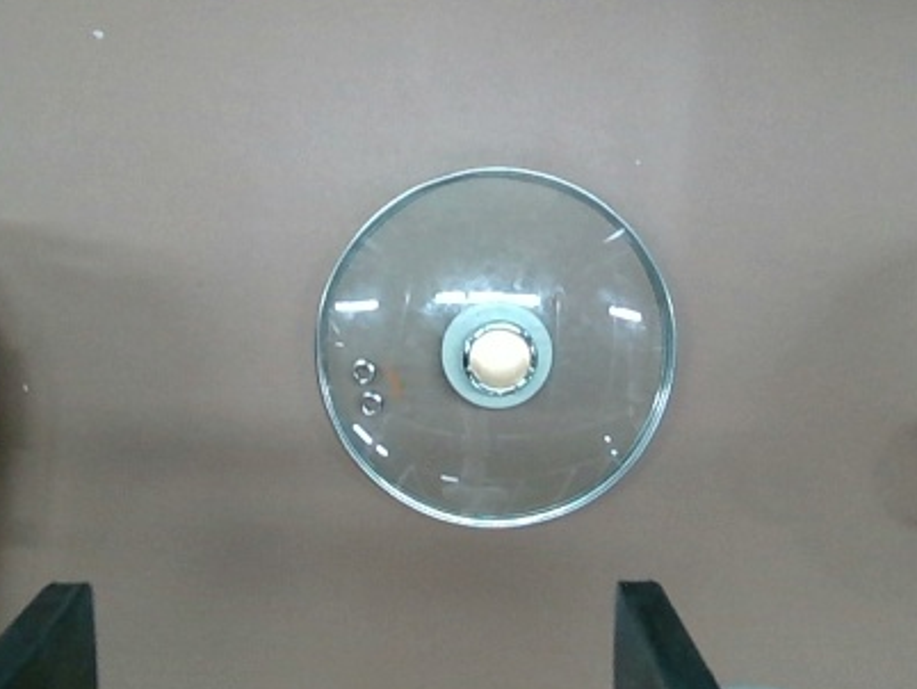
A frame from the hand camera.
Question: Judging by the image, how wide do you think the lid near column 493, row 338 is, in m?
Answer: 0.240 meters

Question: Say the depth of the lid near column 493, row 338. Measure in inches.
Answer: 22.5 inches

